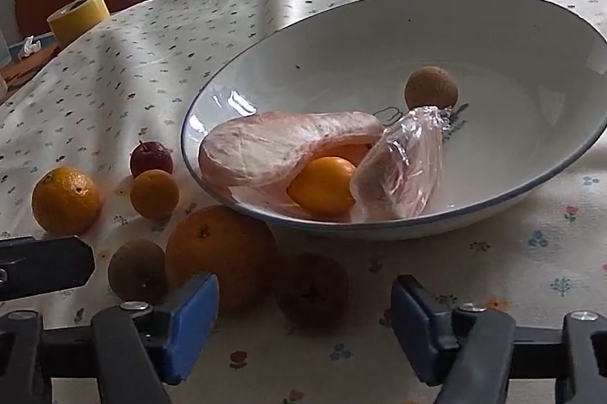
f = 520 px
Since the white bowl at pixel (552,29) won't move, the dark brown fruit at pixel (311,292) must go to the right in the image to meet it.
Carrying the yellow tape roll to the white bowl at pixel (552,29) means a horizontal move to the right in the frame.
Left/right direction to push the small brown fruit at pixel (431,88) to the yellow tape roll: left.
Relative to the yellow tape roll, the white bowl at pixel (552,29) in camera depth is closer.
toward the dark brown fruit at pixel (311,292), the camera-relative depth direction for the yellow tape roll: closer
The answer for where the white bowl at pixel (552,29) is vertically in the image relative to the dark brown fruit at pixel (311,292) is up.
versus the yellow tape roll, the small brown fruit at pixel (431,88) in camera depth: closer
